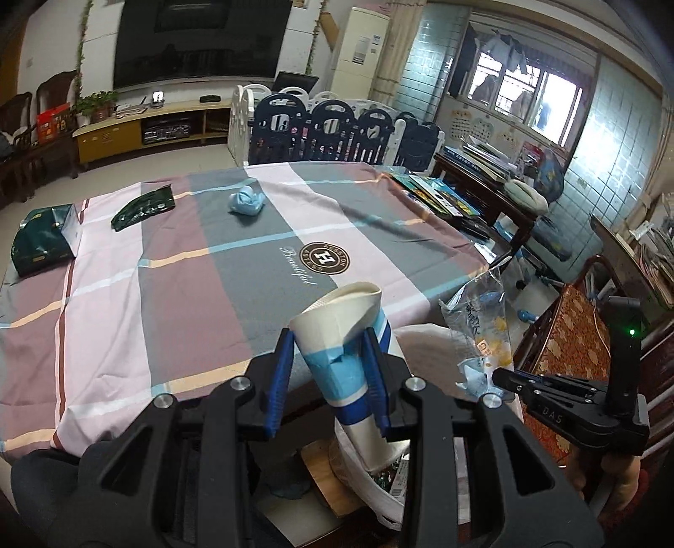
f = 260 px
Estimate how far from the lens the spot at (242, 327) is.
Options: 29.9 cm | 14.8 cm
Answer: 29.9 cm
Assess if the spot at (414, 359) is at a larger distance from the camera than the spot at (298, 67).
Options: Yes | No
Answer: No
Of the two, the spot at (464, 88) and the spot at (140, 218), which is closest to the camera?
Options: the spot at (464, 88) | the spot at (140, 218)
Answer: the spot at (140, 218)
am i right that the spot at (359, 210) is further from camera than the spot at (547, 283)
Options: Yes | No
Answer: No
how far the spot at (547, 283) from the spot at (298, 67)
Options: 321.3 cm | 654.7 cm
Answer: 321.3 cm
